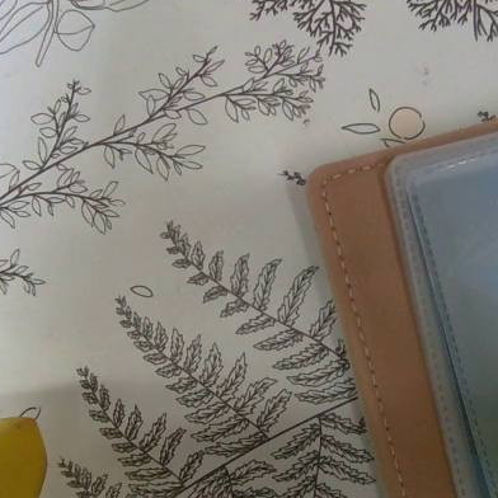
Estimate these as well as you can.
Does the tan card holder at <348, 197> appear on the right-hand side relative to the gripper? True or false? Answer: True
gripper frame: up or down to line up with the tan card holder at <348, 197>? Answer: Up
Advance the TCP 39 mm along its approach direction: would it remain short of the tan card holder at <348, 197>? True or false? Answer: False
